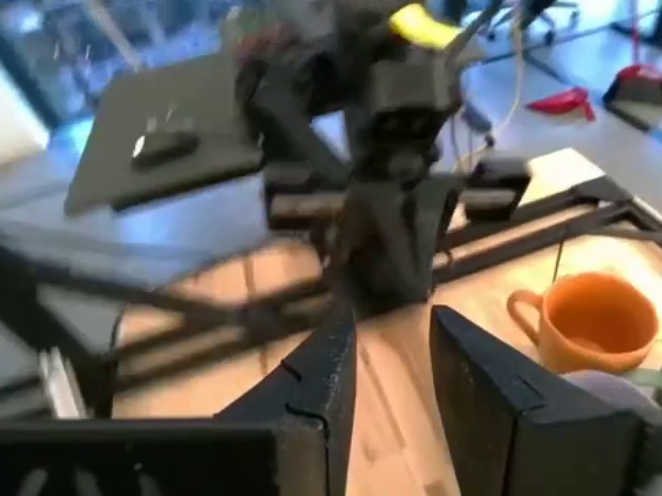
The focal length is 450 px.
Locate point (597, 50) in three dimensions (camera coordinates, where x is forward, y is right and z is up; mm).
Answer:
(2719, 1689, 1252)

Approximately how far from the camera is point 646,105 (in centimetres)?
223.3

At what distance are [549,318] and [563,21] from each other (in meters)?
3.49

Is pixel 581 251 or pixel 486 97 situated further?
pixel 486 97

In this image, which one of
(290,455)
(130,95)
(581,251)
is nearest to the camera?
(290,455)

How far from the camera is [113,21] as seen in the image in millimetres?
2455

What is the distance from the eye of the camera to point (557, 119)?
230.2 centimetres

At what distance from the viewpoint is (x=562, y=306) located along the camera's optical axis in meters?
0.39

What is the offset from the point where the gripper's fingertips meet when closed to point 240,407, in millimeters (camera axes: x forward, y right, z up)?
(-48, -28, -3)

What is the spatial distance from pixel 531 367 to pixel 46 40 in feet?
11.16

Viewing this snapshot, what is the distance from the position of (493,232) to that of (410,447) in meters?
0.32

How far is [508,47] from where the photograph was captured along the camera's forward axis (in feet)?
9.63

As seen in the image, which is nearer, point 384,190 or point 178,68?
point 384,190

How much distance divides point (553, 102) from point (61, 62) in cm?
293.8

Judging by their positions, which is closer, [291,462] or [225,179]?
[291,462]

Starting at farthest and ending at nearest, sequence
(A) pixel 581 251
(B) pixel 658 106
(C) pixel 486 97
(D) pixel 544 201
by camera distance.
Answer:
1. (C) pixel 486 97
2. (B) pixel 658 106
3. (D) pixel 544 201
4. (A) pixel 581 251

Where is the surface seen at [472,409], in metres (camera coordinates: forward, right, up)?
(0.075, 0.024, -0.028)

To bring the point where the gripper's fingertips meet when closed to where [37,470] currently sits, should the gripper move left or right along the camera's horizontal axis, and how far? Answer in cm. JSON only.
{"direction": "left", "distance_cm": 4.0}

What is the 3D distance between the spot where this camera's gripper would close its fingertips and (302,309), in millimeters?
480

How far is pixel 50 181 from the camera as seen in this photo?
2687 millimetres

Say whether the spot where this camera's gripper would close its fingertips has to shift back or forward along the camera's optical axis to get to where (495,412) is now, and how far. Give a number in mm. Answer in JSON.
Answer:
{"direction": "back", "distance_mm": 43}

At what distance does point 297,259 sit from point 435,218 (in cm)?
39.9

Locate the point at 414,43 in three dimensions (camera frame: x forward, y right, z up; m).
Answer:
(0.270, 0.051, 0.125)

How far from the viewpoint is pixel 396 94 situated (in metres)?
0.26

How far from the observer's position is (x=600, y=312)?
389 millimetres

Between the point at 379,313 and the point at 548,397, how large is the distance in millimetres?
515

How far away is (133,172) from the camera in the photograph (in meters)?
0.81
